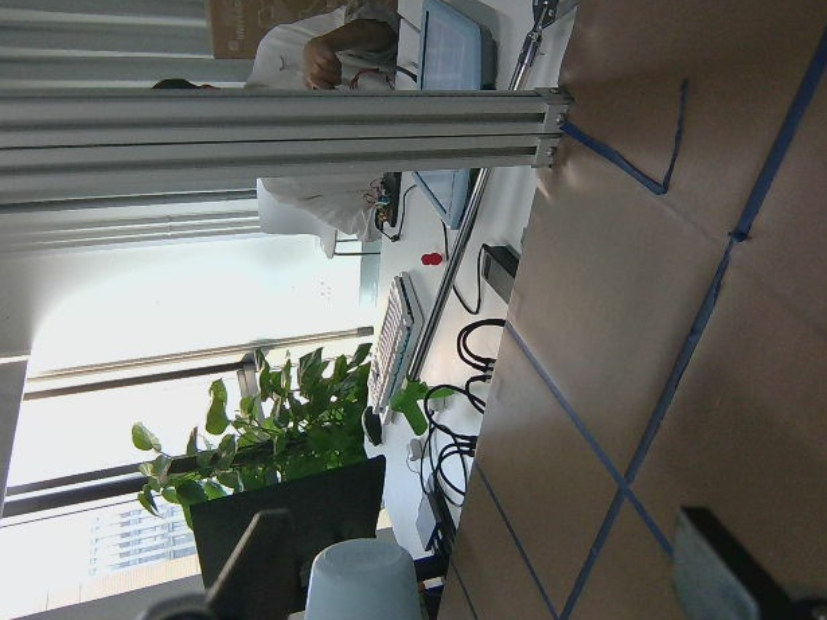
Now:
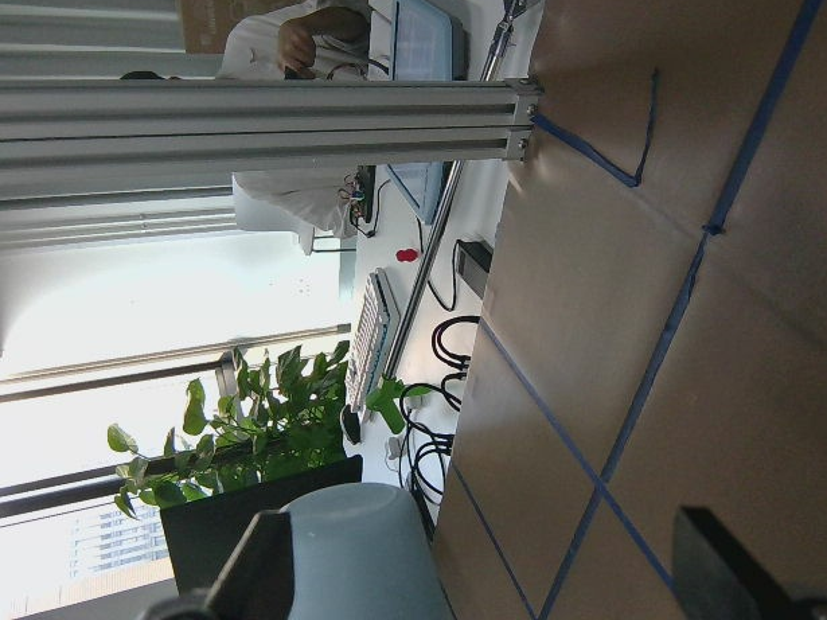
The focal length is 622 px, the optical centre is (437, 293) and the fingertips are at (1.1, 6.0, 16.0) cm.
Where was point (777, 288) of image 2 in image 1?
[802, 293]
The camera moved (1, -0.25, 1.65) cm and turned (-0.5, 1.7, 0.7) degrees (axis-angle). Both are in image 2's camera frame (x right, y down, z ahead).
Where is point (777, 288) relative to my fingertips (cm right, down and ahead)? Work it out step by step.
Match in image 1: (802, 293)
Lens distortion: small
With the camera's turn undone = (802, 293) rotated by (0.5, -1.7, -0.7) degrees = (778, 283)
Shift in y = 283 - 288 = -5 px, too small to triangulate
Depth ≈ 35.0 cm
Right of the camera = (x - centre x) * depth / focal length = (777 - 437) * 35.0 / 622 = 19.1 cm
Down from the camera = (y - centre y) * depth / focal length = (288 - 293) * 35.0 / 622 = -0.3 cm
Offset = (right, down, depth) - fingertips = (19.1, -0.3, 35.0) - (1.1, 6.0, 16.0) = (18.0, -6.3, 19.0) cm
Would closing now pinch that exact spot? no
